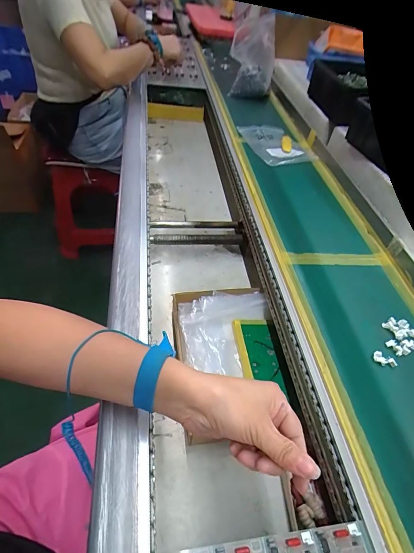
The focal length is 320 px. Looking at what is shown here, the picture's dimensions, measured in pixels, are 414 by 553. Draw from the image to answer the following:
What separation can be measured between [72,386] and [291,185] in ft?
1.767

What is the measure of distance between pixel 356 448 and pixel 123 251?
0.367 meters

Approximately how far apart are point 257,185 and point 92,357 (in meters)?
0.444

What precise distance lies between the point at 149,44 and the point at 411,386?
0.842m

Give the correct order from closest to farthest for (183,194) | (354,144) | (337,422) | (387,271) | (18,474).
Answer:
(337,422) → (18,474) → (387,271) → (354,144) → (183,194)

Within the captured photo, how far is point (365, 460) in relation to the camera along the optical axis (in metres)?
0.313

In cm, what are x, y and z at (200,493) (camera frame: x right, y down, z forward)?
(-0.8, 25.8, 37.9)

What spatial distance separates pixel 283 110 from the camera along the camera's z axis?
2.737ft

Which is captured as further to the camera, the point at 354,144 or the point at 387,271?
the point at 354,144

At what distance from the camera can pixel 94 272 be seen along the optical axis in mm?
1635

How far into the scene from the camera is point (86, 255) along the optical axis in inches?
62.18

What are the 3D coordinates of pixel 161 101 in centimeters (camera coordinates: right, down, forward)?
(-14.6, -56.5, 102.8)

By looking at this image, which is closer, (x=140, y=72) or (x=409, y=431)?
(x=409, y=431)

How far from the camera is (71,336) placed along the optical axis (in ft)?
0.966

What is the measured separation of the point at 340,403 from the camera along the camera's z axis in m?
0.349

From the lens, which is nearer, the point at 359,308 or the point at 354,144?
the point at 359,308

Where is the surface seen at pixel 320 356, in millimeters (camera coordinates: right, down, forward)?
(136, 95, 379)

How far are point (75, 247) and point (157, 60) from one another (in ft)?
3.220

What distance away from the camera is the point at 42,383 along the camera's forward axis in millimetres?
300

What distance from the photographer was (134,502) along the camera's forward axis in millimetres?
272

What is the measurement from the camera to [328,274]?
1.533 feet

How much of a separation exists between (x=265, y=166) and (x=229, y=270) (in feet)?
0.752

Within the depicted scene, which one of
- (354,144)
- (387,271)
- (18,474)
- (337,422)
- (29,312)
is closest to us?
(29,312)
